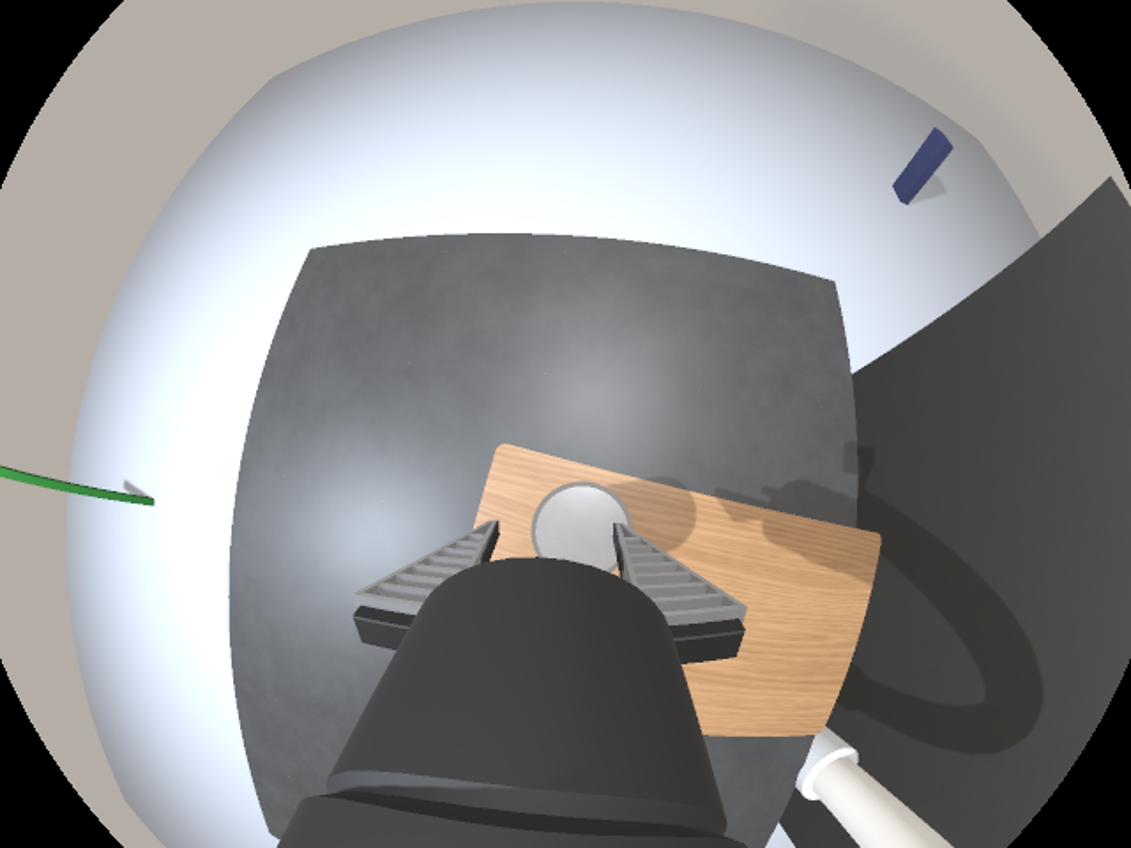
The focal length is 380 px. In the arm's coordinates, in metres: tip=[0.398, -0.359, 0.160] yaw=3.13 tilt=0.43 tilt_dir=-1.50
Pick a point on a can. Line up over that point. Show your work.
Can: at (578, 525)
Going straight down, the gripper lands at: (568, 523)
Gap right in the image ≈ 0.008 m
Gap up in the image ≈ -0.002 m
Image right, in the arm's axes = (cos(yaw), sin(yaw)) = (cos(3.13), sin(3.13)) = (-1.000, 0.012)
Image up, in the arm's axes = (-sin(yaw), cos(yaw)) = (-0.012, -1.000)
Move = gap right * image right + gap up * image up = 0.008 * (-1.000, 0.012) + (-0.002) * (-0.012, -1.000) = (-0.008, 0.002) m
Target = tip + move = (0.398, -0.359) + (-0.008, 0.002) = (0.390, -0.357) m
Distance to move = sqrt((-0.008)^2 + 0.002^2) = 0.008 m
Already lined up (within 0.02 m)? 0.008 < 0.02, so yes
